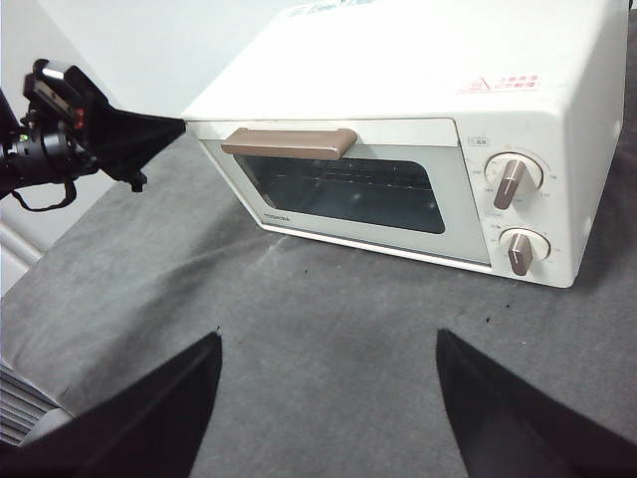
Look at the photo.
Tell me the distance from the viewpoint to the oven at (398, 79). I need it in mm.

334mm

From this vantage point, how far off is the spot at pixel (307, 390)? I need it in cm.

42.6cm

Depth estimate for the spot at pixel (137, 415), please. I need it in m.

0.080m

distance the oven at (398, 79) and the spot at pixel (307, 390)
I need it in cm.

28.8cm

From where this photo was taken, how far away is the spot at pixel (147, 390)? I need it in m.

0.089m

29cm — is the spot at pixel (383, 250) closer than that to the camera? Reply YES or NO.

NO

